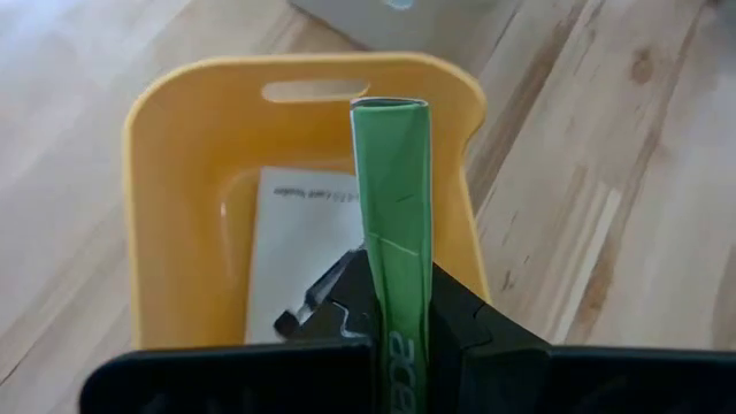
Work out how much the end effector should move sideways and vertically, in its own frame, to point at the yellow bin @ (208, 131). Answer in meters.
It's 0.086 meters to the left and 0.031 meters up in the gripper's frame.
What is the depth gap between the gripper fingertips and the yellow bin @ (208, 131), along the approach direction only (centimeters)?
7.8 centimeters forward.
